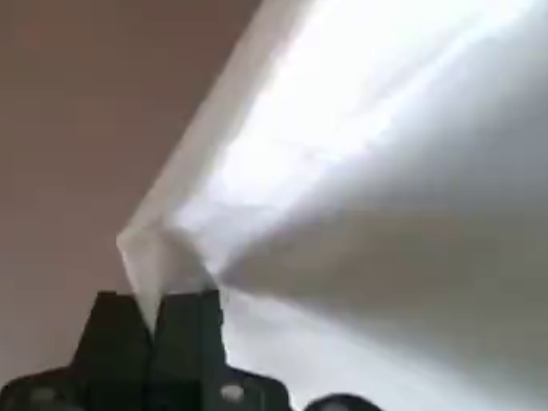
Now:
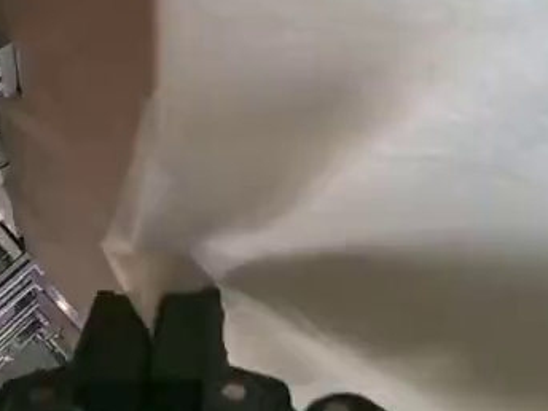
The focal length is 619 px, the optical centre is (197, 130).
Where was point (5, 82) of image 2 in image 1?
out of view
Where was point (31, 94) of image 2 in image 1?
out of view
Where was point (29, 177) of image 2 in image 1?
out of view
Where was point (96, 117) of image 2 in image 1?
out of view
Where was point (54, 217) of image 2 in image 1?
out of view
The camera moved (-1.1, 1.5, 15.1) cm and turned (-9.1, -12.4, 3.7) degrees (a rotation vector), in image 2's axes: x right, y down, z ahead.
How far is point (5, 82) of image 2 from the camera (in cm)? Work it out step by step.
Same point in image 1: out of view, so can't triangulate
Depth by eye ≈ 42.8 cm
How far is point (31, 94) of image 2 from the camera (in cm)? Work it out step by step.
Same point in image 1: out of view, so can't triangulate
Depth by eye ≈ 42.8 cm
